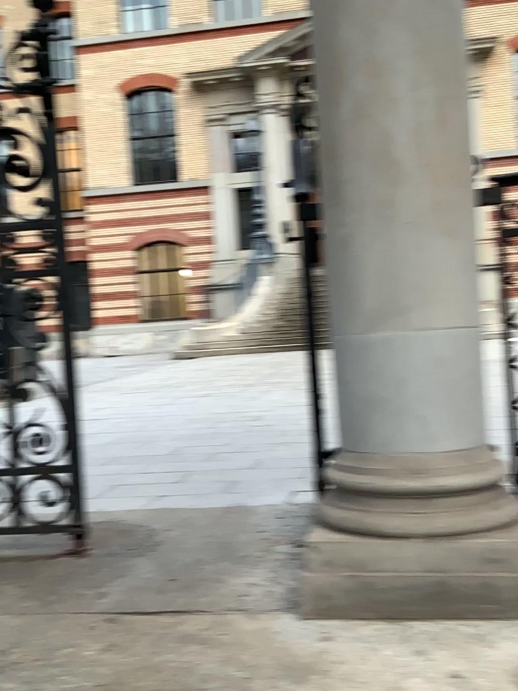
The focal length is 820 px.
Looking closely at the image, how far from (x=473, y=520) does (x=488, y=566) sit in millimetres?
109

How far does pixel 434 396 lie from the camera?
1.97 metres

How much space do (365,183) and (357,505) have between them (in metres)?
0.77

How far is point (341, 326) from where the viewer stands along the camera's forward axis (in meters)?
2.03

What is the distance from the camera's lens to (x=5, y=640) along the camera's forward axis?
191 centimetres

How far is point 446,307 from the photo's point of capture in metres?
1.97

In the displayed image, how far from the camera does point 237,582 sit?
88.1 inches

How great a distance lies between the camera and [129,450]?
4.59 m

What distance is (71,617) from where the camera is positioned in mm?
2040

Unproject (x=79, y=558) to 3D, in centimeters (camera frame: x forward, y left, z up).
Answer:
(259, 56, -67)

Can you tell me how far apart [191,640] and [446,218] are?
3.74 ft

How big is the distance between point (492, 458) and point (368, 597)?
45 centimetres

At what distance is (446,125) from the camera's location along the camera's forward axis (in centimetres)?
198

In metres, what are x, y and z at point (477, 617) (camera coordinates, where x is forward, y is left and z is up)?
(1.84, -0.49, -0.60)

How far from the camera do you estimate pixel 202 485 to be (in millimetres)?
3761

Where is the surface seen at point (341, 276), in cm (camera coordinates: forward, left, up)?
(202, -20, 17)
